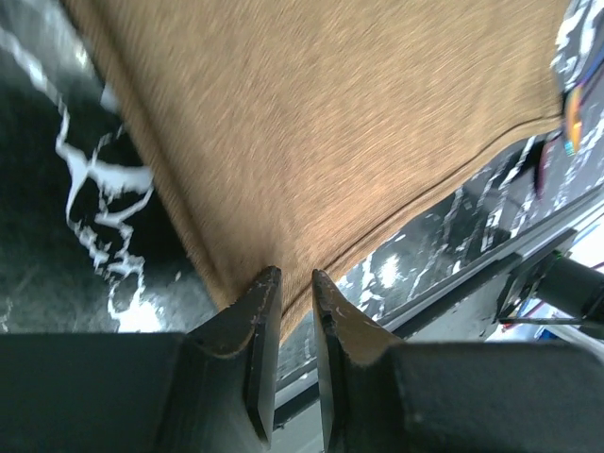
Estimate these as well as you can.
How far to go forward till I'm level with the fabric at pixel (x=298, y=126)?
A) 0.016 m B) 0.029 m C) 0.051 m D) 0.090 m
B
